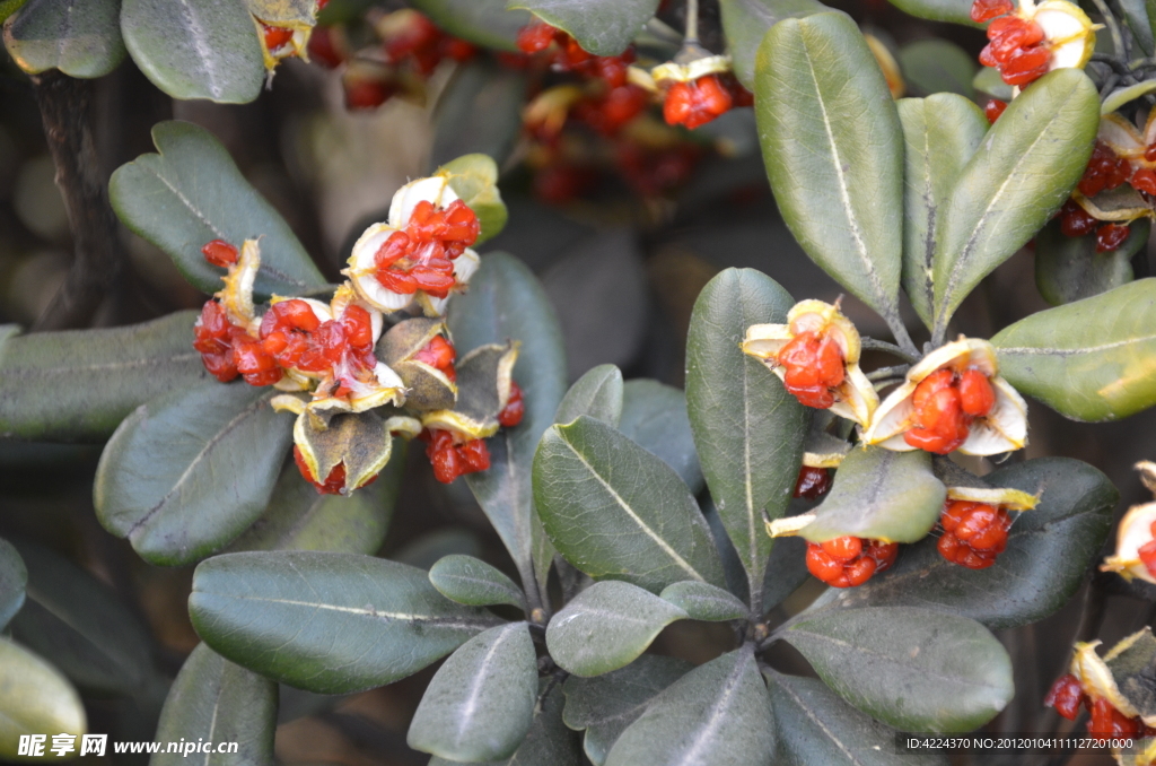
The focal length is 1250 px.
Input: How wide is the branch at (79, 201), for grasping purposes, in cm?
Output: approx. 0.8 cm
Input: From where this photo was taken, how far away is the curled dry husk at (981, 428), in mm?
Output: approx. 180 mm
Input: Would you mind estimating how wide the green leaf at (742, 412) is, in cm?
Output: approx. 1.8 cm
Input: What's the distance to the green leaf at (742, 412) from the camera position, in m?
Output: approx. 0.197 m
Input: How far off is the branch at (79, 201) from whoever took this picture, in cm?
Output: approx. 24.1 cm
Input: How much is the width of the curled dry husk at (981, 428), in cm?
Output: approx. 2.1 cm
